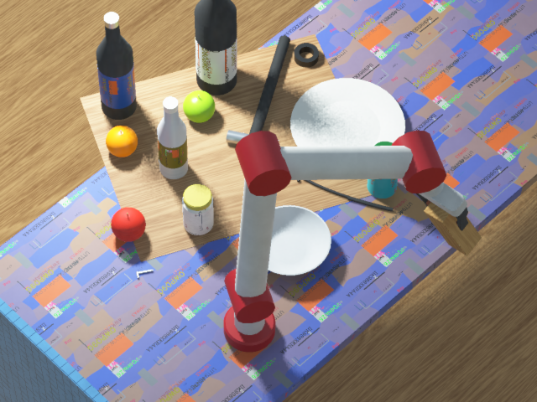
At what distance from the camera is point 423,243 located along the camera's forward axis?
4139 millimetres

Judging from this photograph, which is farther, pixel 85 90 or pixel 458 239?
pixel 85 90

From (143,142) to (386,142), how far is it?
20.79 inches

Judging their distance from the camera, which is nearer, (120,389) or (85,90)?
(120,389)

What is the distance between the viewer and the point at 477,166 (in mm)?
4246

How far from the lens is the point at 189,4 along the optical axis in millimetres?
5506

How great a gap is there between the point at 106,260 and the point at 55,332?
193mm

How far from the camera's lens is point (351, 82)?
4.345m

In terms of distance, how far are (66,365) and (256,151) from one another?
0.580m

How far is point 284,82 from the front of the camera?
4.361 metres

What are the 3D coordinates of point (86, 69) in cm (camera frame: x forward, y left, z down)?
(537.9, 48.7, -35.1)

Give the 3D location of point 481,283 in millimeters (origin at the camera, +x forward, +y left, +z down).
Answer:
(5026, -531, 206)

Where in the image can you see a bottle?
(116,72)

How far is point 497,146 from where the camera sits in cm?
427.4

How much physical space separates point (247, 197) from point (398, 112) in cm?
79.8

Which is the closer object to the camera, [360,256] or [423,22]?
[360,256]

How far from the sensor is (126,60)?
13.612ft

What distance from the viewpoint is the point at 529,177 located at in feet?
13.886
